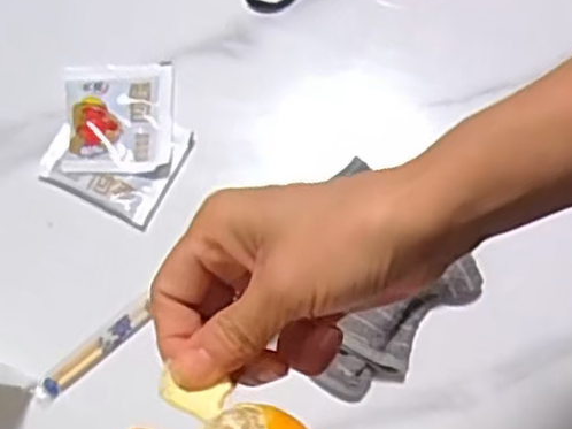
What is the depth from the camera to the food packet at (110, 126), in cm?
58.9
